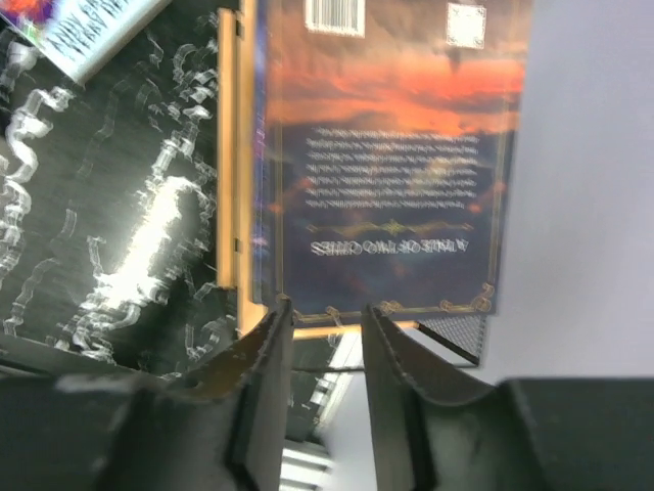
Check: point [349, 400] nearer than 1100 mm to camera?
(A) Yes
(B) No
(A)

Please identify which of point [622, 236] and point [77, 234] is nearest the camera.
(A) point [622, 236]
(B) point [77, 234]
(A)

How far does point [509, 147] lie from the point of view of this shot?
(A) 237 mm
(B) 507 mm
(A)

